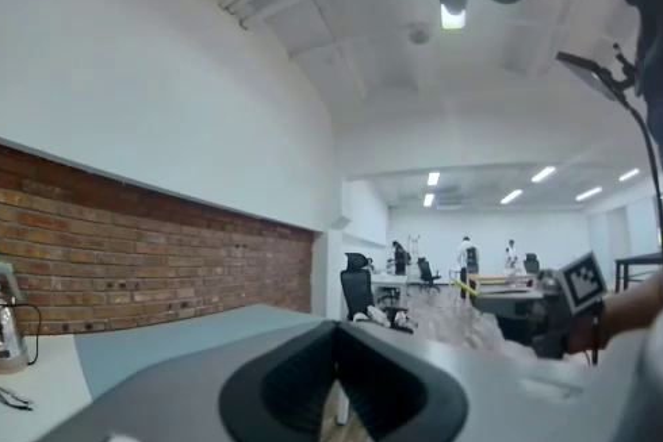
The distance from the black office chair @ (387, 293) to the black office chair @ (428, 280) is 90.4 inches.
